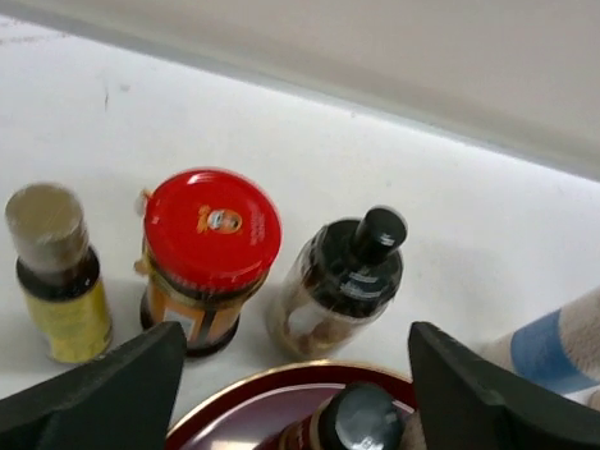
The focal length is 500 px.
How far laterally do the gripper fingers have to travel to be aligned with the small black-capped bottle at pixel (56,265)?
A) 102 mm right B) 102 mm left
B
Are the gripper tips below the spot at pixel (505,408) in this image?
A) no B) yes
A
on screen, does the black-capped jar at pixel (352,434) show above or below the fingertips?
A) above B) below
B
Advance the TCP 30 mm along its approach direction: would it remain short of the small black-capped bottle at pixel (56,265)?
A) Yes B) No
A
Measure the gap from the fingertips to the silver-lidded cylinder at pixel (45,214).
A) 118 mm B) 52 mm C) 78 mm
A
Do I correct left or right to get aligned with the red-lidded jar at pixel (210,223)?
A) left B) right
A
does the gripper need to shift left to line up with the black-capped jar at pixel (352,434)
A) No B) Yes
A
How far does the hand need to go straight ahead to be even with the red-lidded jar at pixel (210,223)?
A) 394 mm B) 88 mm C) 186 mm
B
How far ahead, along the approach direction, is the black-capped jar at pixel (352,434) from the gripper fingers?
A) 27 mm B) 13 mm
B
